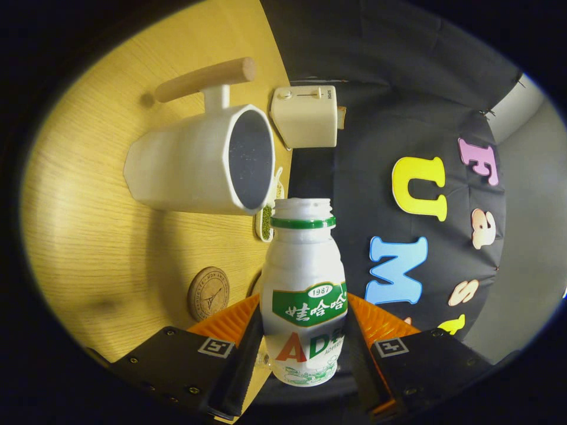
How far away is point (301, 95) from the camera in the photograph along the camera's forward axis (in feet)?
1.133

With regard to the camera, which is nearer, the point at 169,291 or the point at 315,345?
the point at 315,345

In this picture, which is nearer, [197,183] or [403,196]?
[197,183]

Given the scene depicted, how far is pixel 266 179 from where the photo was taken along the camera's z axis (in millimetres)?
146

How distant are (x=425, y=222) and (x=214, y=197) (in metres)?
0.787

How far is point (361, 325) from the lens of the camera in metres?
0.084

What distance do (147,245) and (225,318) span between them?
0.092 metres

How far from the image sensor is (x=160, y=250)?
142 millimetres

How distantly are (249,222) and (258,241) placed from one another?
0.199ft

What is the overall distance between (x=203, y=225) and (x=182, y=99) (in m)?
0.158

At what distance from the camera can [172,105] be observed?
0.130 metres

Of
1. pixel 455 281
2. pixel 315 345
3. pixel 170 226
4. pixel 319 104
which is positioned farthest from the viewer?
pixel 455 281

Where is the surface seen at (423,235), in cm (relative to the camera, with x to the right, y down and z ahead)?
(54.8, 9.8, 61.3)

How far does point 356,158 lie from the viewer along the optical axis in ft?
2.232

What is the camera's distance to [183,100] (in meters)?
0.141

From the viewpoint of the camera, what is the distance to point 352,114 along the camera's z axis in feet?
2.235

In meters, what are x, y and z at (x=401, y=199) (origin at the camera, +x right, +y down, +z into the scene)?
(0.448, -0.063, 0.639)

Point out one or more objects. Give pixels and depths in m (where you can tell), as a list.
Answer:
- round cork coaster (208,293): 0.197 m
- wooden table (95,224)
- small white bottle (305,283): 0.091 m
- white cup (201,159): 0.084 m
